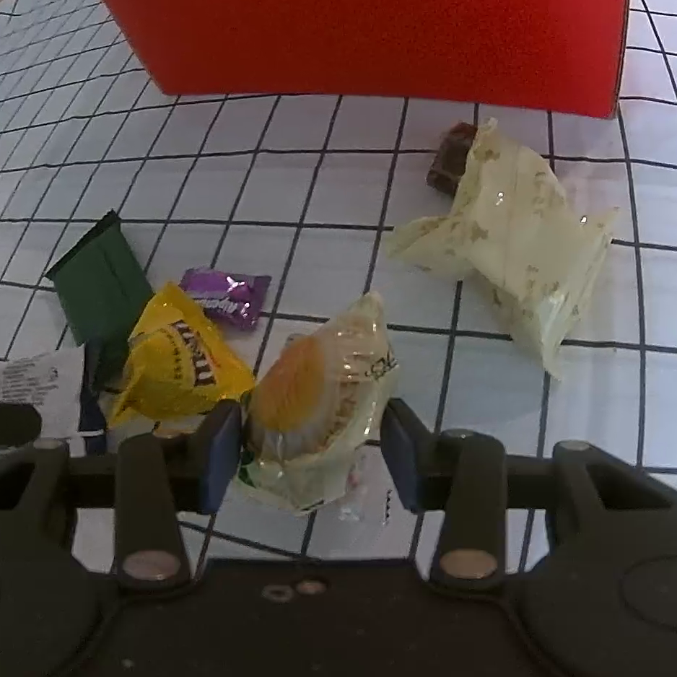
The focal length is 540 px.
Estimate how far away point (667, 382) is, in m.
0.168
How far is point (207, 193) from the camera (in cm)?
28.0
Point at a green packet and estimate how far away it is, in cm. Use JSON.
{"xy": [101, 285], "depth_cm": 25.3}
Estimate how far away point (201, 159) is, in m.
0.295
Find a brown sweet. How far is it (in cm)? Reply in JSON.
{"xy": [447, 162], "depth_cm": 21.9}
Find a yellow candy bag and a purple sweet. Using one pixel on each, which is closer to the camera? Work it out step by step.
Yellow candy bag: at (180, 364), depth ~ 19.2 cm
Purple sweet: at (227, 296), depth ~ 23.1 cm
Comparison: 19.2 < 23.1
Closer to the camera: yellow candy bag
